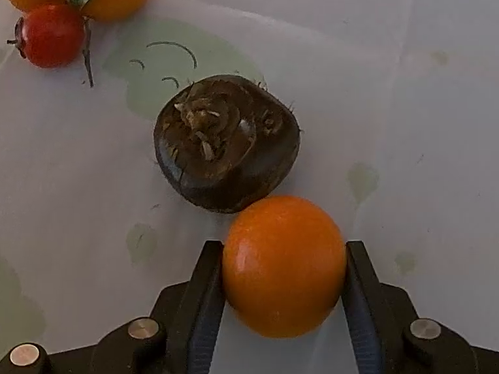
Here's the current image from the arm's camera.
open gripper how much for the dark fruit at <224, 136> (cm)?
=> 4.3 centimeters.
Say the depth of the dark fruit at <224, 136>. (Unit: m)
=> 0.115 meters.
